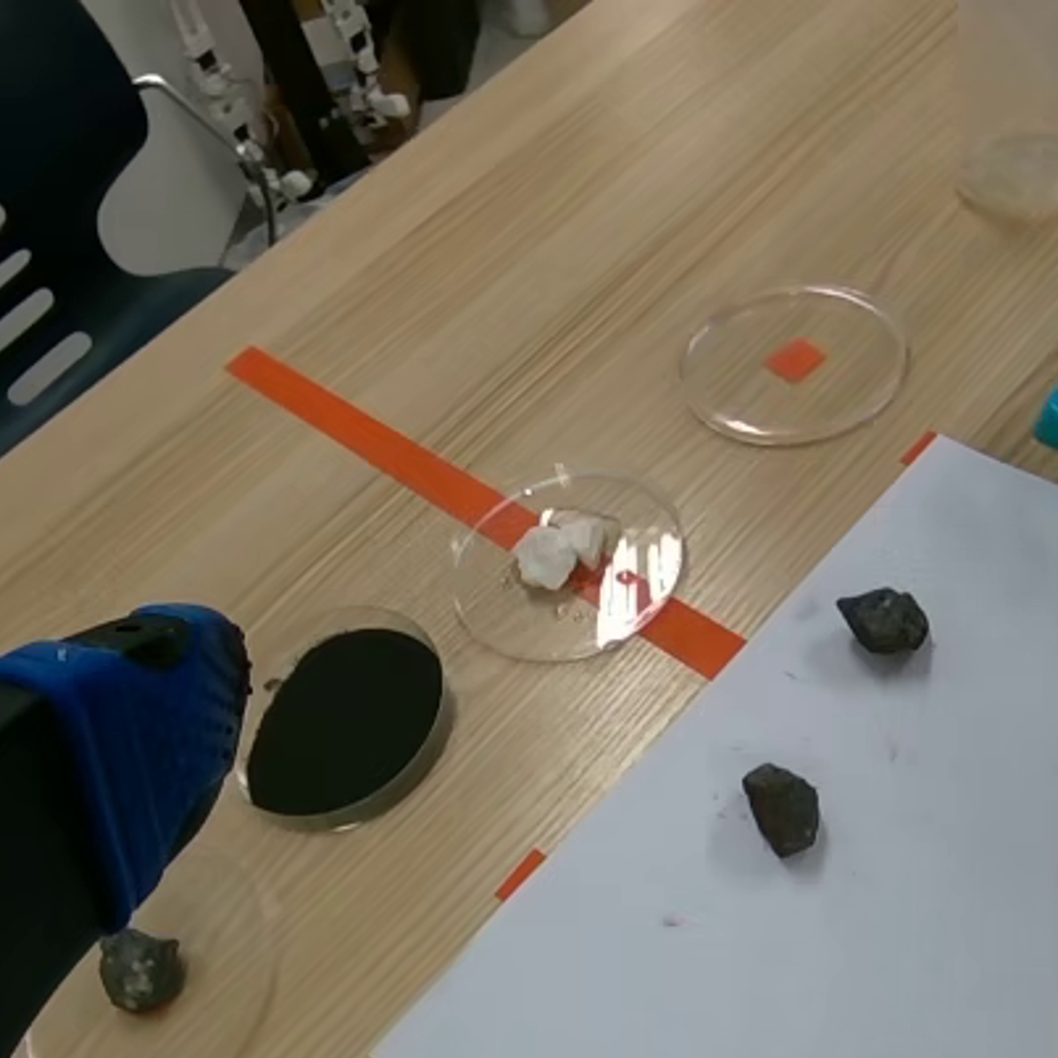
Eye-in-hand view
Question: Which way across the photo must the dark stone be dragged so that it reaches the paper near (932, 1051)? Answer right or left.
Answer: right

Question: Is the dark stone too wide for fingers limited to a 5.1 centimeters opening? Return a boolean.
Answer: false

